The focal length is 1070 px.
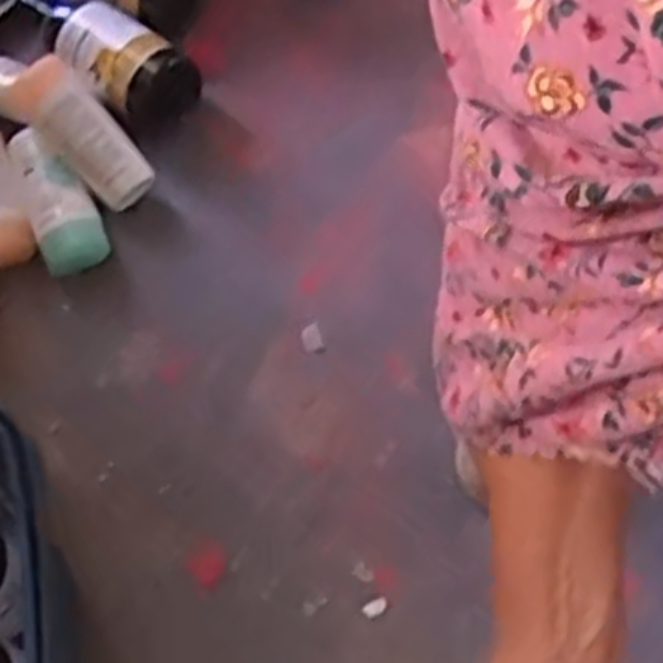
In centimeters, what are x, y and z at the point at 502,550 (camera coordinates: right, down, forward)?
(7.5, 9.6, 46.3)

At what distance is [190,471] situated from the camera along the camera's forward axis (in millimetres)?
727

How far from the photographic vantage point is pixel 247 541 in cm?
70.0

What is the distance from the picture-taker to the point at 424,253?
0.799 metres

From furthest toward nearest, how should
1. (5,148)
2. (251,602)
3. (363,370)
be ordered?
(5,148) → (363,370) → (251,602)

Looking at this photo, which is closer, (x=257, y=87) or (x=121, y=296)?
(x=121, y=296)

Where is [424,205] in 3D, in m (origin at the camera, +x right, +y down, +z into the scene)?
(0.071, -0.095, 0.822)

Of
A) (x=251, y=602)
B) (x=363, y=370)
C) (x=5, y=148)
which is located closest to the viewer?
(x=251, y=602)

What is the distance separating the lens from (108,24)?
87.2 cm

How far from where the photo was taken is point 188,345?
794mm

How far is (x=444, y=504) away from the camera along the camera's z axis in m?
0.716

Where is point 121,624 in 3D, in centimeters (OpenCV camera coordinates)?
(-13.6, 18.9, 68.7)

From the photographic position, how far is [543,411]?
389 mm

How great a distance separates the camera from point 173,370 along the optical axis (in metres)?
0.780

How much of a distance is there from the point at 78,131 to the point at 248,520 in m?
0.337

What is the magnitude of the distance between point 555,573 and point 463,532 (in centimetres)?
25.9

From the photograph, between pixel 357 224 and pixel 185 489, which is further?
pixel 357 224

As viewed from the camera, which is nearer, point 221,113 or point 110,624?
point 110,624

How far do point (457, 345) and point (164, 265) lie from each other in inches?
18.10

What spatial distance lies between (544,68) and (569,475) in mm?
216

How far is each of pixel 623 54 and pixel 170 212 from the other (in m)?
0.638

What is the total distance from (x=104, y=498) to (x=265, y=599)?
133mm

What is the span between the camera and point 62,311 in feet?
2.663
